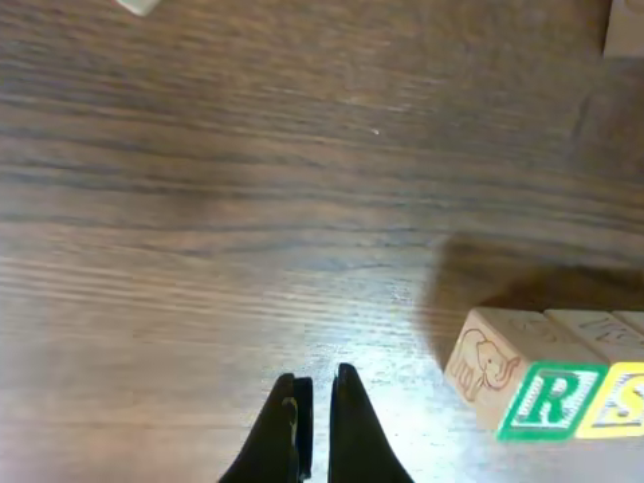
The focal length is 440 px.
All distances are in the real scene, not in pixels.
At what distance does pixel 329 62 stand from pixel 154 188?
0.054 m

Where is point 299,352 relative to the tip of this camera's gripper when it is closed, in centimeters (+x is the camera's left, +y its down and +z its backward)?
(0.3, 0.2, -4.5)

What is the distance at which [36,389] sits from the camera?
4.83 inches

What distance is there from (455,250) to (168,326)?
3.58 inches

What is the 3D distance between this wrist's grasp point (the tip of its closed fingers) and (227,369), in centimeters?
4.9

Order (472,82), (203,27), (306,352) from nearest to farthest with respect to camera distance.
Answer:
(203,27) < (472,82) < (306,352)

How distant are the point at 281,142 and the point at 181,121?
0.025m

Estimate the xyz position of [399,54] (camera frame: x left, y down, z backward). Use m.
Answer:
(-0.020, -0.048, -0.112)

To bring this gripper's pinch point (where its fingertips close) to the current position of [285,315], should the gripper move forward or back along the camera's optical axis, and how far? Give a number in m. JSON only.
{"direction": "forward", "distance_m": 0.039}

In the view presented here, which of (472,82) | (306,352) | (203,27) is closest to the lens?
(203,27)

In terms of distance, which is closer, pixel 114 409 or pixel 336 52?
pixel 336 52

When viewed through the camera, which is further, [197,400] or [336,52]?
[197,400]

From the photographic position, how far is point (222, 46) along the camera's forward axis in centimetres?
10.1

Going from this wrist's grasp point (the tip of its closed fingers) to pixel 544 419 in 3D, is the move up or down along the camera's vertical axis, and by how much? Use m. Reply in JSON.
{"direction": "down", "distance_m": 0.021}

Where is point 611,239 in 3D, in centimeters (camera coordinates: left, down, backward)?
(-10.0, -0.1, -15.4)

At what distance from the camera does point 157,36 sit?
0.318ft

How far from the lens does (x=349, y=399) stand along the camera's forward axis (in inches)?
3.06

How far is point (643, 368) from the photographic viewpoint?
0.137m

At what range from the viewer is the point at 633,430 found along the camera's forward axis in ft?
0.488

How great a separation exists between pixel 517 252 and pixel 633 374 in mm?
50

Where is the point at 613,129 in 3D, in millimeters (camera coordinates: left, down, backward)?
(-90, -35, -137)

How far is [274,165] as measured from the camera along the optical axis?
115 millimetres

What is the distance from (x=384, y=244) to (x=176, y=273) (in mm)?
61

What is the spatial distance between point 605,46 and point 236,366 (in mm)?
143

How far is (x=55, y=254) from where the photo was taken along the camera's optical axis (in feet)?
0.359

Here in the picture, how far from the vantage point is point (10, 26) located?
3.51 inches

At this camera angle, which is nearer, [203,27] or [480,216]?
[203,27]
